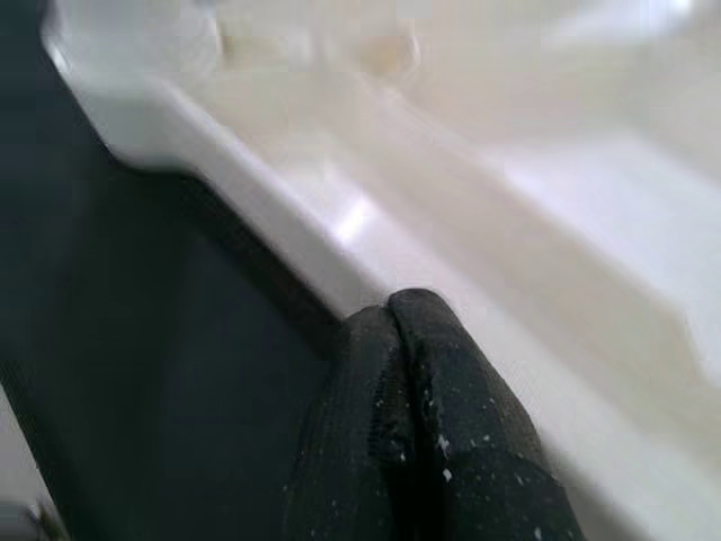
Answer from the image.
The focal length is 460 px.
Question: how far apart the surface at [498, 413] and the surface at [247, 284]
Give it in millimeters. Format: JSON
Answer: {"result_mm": 116}

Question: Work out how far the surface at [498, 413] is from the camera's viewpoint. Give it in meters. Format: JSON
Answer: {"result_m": 0.061}

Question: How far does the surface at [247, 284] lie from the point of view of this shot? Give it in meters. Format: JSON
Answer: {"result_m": 0.160}

